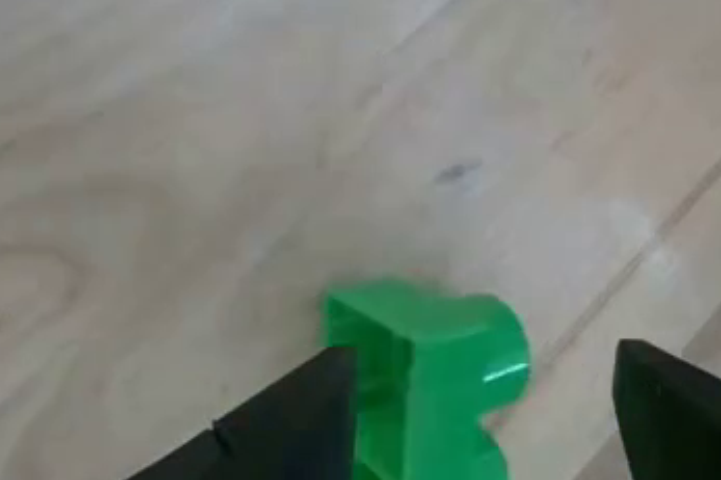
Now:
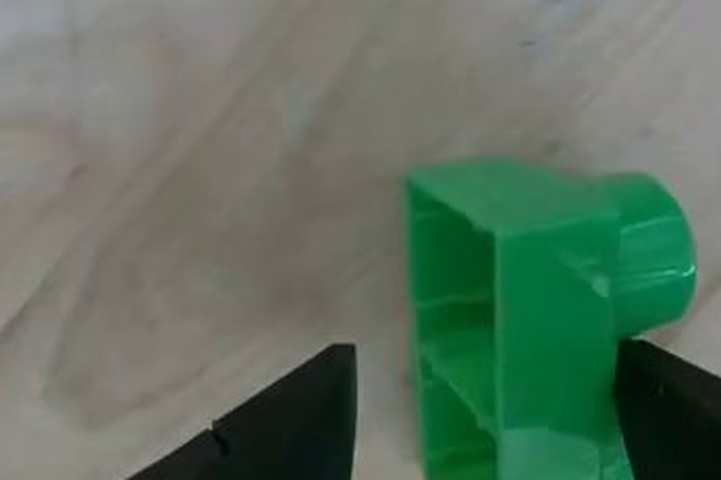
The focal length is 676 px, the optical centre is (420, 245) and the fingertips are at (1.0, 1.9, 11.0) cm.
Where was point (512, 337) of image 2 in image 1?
[419, 417]
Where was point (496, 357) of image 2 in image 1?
[406, 428]
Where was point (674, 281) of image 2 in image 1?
[519, 377]
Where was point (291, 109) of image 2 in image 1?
[253, 248]
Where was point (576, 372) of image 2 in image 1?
[455, 441]
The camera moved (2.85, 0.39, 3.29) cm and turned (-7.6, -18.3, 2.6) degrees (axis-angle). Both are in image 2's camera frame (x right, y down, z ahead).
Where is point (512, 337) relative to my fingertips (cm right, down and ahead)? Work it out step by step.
In image 1: (419, 417)
Lens distortion: small
Without the rotation = (419, 417) rotated by (7.6, 18.3, -2.6) degrees = (646, 325)
Shift in x = 646 - 512 = 134 px
Pixels from centre = 646 - 420 = 226 px
Depth = (focal length * move right - pixels from centre * move ahead) / shift = (676 * 2.85 - 226 * 3.29) / 134 = (1926.6 - 743.54) / 134 = 1183.06 / 134 = 8.8 cm
Right of the camera = (x - centre x) * depth / focal length = (512 - 420) * 8.8 / 676 = 1.2 cm
Down from the camera = (y - centre y) * depth / focal length = (337 - 245) * 8.8 / 676 = 1.2 cm
Offset = (right, down, depth) - fingertips = (1.2, 1.2, 8.8) - (1.0, 1.9, 11.0) = (0.2, -0.7, -2.2) cm
Would the fingertips close on that exact spot? maybe
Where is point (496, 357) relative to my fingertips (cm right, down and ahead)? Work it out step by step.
In image 1: (406, 428)
Lens distortion: small
Without the rotation = (406, 428) rotated by (7.6, 18.3, -2.6) degrees = (632, 336)
Shift in x = 632 - 496 = 136 px
Pixels from centre = 632 - 420 = 212 px
Depth = (focal length * move right - pixels from centre * move ahead) / shift = (676 * 2.85 - 212 * 3.29) / 136 = (1926.6 - 697.48) / 136 = 1229.12 / 136 = 9.0 cm
Right of the camera = (x - centre x) * depth / focal length = (496 - 420) * 9.0 / 676 = 1.0 cm
Down from the camera = (y - centre y) * depth / focal length = (357 - 245) * 9.0 / 676 = 1.5 cm
Offset = (right, down, depth) - fingertips = (1.0, 1.5, 9.0) - (1.0, 1.9, 11.0) = (0.0, -0.4, -2.0) cm
Would the fingertips close on that exact spot? maybe
